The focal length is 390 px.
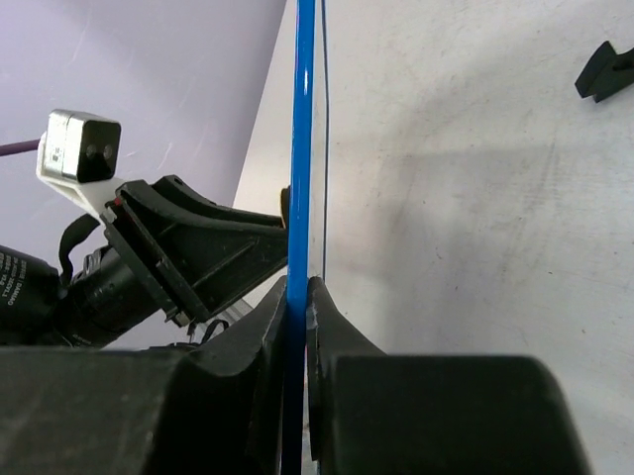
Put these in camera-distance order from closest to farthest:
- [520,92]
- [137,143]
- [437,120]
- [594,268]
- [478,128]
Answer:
1. [594,268]
2. [520,92]
3. [478,128]
4. [437,120]
5. [137,143]

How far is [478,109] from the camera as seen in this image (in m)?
0.328

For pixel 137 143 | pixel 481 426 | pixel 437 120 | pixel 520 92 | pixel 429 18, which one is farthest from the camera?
pixel 137 143

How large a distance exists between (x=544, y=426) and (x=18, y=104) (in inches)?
32.83

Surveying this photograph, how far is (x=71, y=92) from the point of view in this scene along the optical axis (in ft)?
2.207

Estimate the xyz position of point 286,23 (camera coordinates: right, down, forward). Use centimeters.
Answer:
(-6.0, -43.4, 75.8)

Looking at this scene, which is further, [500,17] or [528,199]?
[500,17]

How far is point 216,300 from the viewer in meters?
0.256

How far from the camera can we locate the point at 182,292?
0.245m

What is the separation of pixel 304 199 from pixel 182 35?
78.7 centimetres

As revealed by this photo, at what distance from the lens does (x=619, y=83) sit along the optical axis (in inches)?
9.07

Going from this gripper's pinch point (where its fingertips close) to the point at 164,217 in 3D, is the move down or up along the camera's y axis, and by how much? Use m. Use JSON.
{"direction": "up", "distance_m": 0.033}

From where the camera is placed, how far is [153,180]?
29.96 inches

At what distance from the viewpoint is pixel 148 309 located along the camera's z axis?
275 mm

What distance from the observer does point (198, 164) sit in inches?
31.55

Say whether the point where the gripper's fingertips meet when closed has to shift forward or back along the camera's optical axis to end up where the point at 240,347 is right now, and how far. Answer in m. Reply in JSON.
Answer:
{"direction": "back", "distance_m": 0.069}

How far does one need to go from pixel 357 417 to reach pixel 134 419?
20mm

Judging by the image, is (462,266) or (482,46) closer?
(462,266)

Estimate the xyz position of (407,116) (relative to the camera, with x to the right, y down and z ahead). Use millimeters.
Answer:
(94, -132, 403)

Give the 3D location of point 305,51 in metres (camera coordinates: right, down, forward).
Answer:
(-0.004, -0.058, 0.117)

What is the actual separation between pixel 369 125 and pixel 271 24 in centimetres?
52.2

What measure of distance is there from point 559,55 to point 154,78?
689mm

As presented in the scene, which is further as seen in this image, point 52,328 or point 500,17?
point 500,17

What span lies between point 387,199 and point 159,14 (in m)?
0.620

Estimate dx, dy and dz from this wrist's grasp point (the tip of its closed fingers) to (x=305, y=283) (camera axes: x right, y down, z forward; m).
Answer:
(0.003, -0.005, -0.038)

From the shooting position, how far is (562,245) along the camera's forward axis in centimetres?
25.0

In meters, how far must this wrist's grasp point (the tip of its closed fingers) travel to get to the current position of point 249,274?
0.114
